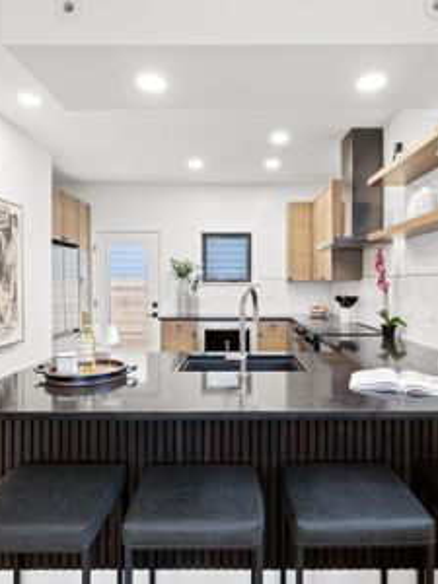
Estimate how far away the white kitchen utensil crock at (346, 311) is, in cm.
493.8
